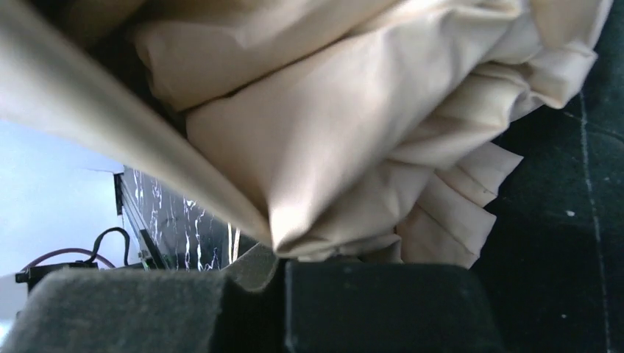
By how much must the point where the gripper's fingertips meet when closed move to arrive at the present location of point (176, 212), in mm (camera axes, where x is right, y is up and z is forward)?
(-139, -17, 194)

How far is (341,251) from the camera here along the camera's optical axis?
8.0 centimetres

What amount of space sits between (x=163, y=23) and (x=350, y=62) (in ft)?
0.144

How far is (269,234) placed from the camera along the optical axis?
0.078m

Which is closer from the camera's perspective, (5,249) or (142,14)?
(142,14)

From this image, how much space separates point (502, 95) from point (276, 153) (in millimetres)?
53

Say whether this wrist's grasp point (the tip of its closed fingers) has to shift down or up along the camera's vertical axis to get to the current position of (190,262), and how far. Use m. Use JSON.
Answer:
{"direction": "down", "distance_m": 0.067}

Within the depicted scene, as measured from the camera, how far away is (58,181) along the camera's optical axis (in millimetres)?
600

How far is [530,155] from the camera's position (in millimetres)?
79

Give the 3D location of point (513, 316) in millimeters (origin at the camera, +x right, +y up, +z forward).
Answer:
(55, -37, 86)

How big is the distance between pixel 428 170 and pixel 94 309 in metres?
0.076

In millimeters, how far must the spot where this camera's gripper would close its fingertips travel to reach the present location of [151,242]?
410

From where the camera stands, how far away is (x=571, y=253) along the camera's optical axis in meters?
0.074

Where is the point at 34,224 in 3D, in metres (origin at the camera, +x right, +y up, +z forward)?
(-0.532, -0.086, 0.603)

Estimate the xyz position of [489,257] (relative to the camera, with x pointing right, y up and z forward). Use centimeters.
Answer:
(5.0, -2.2, 8.9)

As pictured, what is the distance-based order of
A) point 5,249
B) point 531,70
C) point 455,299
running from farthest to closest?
point 5,249 > point 531,70 > point 455,299

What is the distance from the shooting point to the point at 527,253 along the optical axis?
0.082 metres

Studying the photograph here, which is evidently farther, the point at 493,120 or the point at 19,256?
the point at 19,256

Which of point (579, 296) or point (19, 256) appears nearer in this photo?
point (579, 296)

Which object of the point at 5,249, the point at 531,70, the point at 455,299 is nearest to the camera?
the point at 455,299

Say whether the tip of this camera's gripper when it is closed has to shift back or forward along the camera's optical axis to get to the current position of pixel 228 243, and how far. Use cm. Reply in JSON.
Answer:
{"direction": "forward", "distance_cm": 8.8}

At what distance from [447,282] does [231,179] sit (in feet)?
0.192

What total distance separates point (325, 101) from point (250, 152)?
0.073 feet

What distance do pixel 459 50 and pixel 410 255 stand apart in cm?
6.2

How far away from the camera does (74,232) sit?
2.136ft

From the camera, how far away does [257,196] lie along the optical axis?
0.254 feet

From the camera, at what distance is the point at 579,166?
2.82 inches
